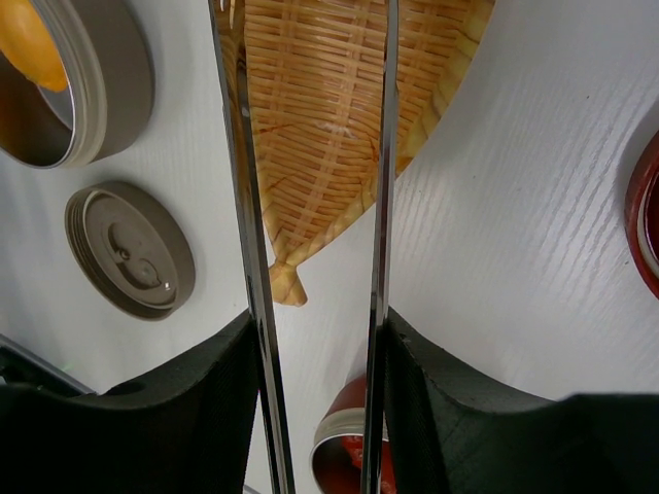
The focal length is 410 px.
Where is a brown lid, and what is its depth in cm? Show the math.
Position in the image: (129, 246)
Edge pixels: (88, 188), (174, 310)
Size in the image = √((174 − 88)² + (310 − 188)²) = 149 px
Physical size ≈ 11.3 cm
Distance from the camera = focal length × physical size / size in the image = 410 × 11.3 / 149 = 31.1 cm
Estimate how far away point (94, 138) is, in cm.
22.4
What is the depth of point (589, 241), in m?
0.18
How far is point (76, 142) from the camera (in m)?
0.22
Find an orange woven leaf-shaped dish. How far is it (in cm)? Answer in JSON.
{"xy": [314, 50], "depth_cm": 18.5}
